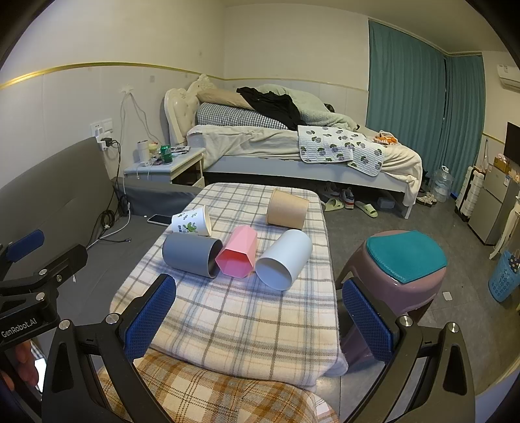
Starting at the white cup at column 195, row 221 and applying the offset to the tan cup at column 286, row 209 twice, on which side of the tan cup at column 286, row 209 do you land, right or left?
a) left
b) right
b) right
Claim one: the tan cup at column 286, row 209 sits left of the white cup at column 195, row 221. Claim two: the tan cup at column 286, row 209 sits right of the white cup at column 195, row 221. Which claim is false, the first claim or the second claim?
a) the second claim
b) the first claim
b) the first claim
